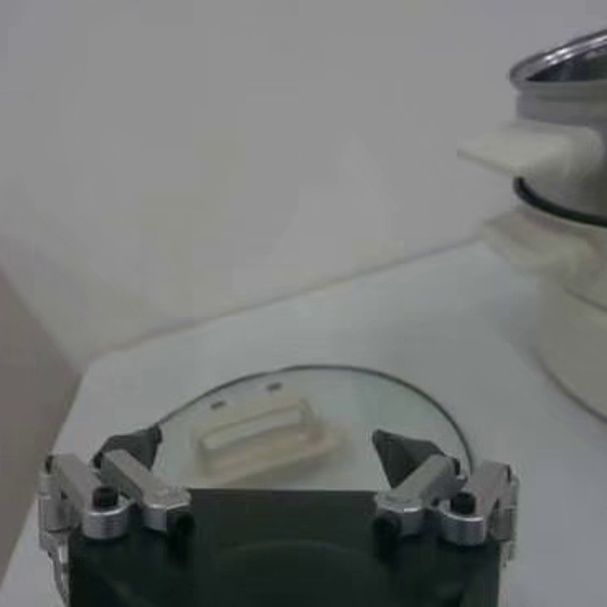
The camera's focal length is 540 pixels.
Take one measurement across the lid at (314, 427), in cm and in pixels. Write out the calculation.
Physical size ≈ 25.5 cm
Endpoints: (159, 425), (460, 430)
Apparent size = √((460 - 159)² + (430 - 425)²) = 301 px
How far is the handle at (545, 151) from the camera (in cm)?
30.4
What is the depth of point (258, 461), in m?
0.375
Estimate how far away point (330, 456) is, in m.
0.403
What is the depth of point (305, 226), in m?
0.633
